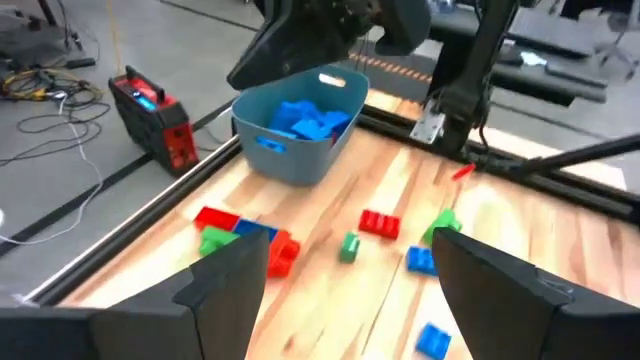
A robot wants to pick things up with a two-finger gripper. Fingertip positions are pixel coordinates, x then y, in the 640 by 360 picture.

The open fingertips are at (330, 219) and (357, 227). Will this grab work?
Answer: No

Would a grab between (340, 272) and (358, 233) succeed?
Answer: Yes

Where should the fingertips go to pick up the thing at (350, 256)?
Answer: [[334, 246], [363, 256]]

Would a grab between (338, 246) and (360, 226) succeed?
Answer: No

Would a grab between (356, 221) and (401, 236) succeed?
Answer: Yes

